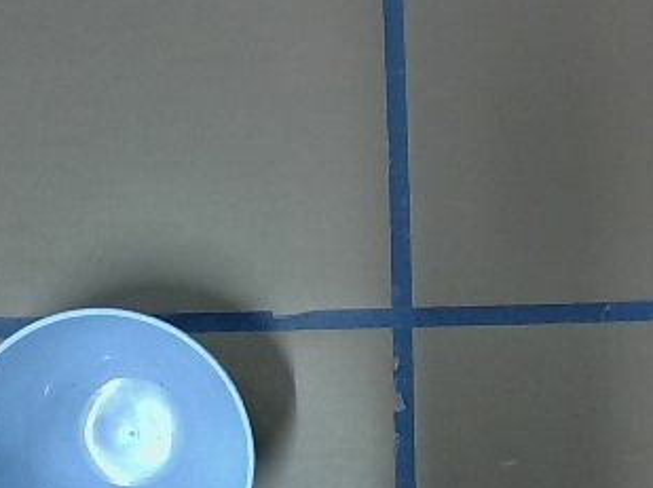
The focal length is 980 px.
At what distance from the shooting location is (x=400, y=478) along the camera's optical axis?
19.12 inches

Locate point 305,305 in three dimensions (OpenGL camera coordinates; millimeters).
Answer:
(-10, -30, -485)

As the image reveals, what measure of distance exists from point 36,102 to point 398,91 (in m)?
0.178

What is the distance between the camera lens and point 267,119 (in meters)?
0.483

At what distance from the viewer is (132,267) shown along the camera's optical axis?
1.605ft

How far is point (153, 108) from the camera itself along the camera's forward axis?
485 mm

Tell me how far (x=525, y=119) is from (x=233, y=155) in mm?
144

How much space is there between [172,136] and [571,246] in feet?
0.669

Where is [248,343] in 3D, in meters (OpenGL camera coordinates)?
(-0.039, -0.049, -0.488)

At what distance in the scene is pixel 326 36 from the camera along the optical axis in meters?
0.480

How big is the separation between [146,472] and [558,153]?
257 mm

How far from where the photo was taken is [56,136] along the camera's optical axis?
19.21 inches

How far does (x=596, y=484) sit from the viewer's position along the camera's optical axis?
1.576 feet

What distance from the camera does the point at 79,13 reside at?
1.592 feet

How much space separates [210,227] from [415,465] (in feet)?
0.511

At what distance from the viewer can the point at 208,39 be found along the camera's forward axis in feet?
1.584

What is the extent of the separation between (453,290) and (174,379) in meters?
0.142

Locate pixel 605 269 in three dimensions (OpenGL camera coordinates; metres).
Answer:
(0.137, -0.012, -0.477)
